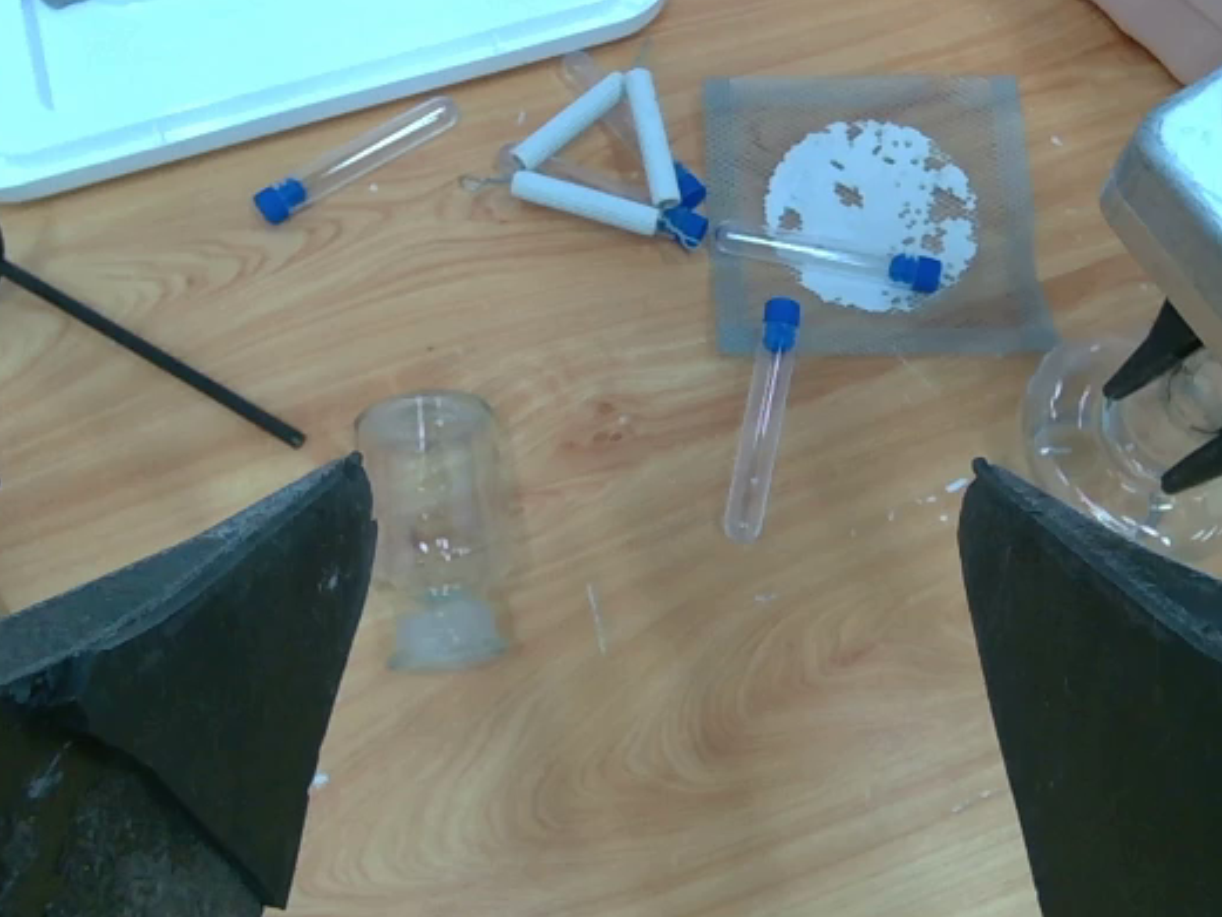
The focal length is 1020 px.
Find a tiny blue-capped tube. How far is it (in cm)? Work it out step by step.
Pixel: (744, 514)
Endpoints: (741, 540), (786, 298)
Span in the image = sqrt((786 - 741)**2 + (540 - 298)**2) = 246 px
Physical span ~ 8.5 cm
Distance = focal length * physical span / span in the image = 1020 * 8.5 / 246 = 35.2 cm
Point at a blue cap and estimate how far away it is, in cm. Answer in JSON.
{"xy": [282, 198], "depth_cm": 37.3}
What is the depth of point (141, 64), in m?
0.400
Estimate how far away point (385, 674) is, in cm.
31.7
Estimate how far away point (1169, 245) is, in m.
0.151
